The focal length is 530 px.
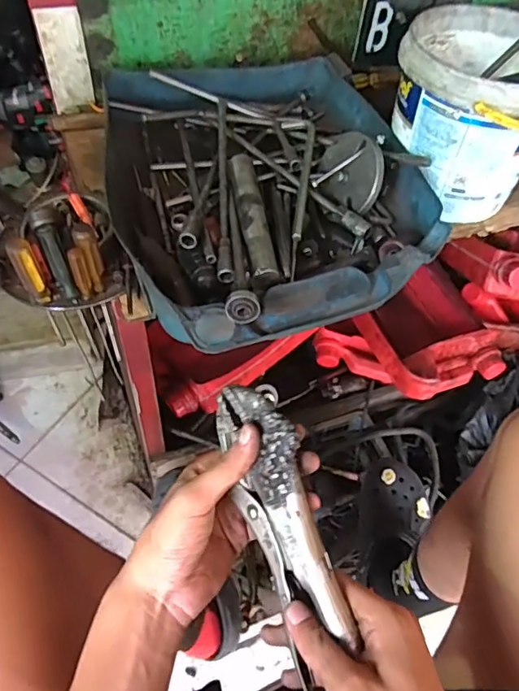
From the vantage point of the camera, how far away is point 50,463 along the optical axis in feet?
3.72

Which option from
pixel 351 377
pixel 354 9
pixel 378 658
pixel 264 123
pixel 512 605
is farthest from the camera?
pixel 351 377

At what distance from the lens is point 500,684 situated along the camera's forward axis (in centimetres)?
38.9

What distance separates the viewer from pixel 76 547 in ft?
1.59

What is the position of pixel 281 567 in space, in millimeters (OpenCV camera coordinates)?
(14, 148, 355)

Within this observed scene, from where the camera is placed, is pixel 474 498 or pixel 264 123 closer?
pixel 474 498

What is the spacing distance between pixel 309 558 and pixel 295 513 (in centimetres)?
2.9

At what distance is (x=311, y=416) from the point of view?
3.489ft

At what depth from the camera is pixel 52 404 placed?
1.21 m

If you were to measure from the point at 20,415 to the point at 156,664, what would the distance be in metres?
0.98

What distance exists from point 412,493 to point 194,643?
405 millimetres

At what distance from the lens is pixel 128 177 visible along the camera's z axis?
2.182 ft

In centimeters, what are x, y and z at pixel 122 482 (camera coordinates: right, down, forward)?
(-28.8, 28.8, 111.7)

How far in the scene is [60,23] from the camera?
703 millimetres

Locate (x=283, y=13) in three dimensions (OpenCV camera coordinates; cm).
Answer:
(3.6, -49.3, 79.0)

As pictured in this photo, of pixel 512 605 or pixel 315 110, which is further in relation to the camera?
pixel 315 110

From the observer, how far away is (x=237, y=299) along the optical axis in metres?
0.48

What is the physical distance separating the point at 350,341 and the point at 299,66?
493 millimetres

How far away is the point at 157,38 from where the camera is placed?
0.74 metres

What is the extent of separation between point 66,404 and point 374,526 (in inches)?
29.26

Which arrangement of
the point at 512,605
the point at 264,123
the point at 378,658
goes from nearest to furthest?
the point at 378,658, the point at 512,605, the point at 264,123

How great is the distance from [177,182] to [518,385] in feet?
2.46

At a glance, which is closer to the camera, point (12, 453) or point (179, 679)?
point (179, 679)
